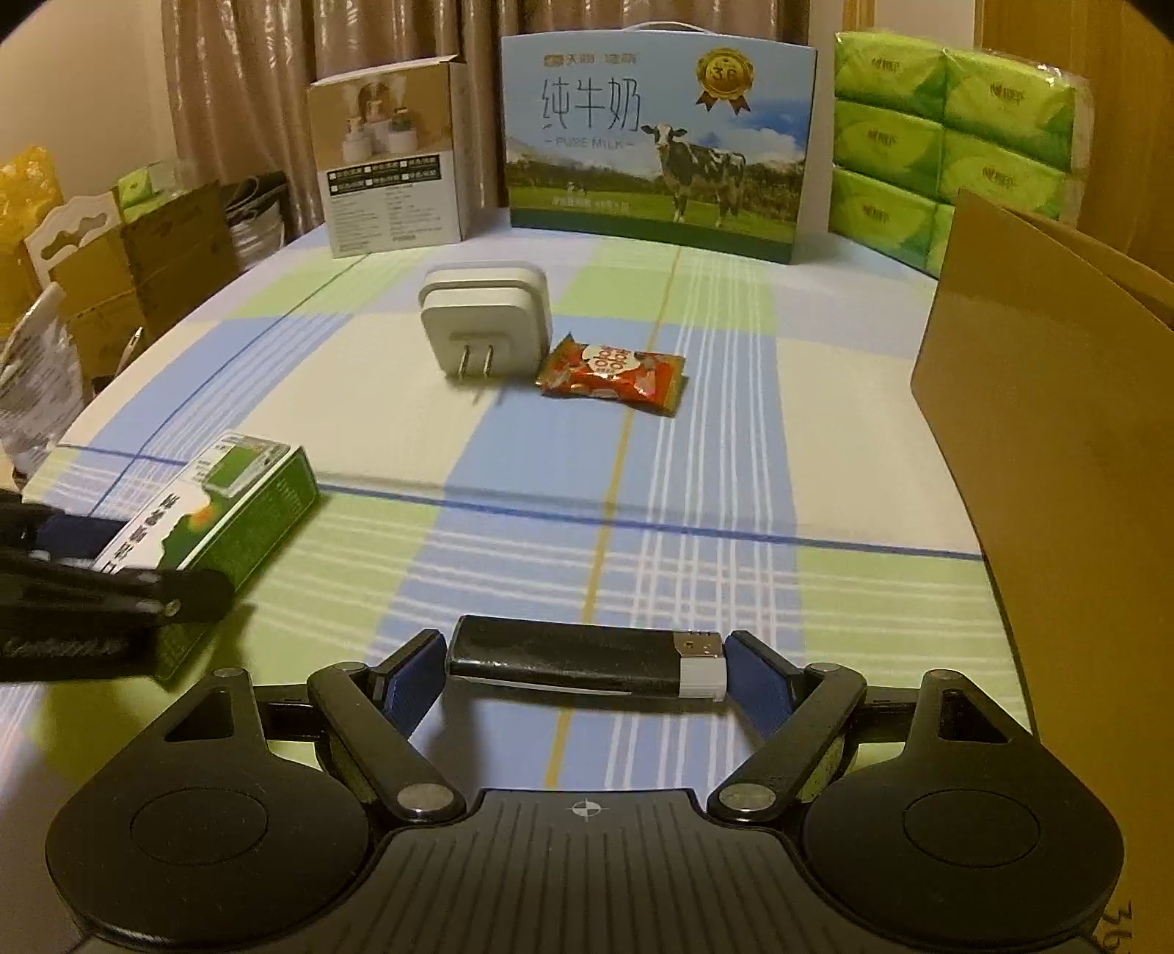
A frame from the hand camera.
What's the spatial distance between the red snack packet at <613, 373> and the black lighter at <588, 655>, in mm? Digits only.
157
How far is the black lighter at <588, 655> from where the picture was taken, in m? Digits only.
0.144
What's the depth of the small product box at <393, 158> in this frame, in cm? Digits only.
39.2
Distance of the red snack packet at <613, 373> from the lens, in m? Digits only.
0.260
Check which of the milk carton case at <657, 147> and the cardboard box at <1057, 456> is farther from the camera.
milk carton case
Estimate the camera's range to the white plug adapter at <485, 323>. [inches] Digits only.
9.9
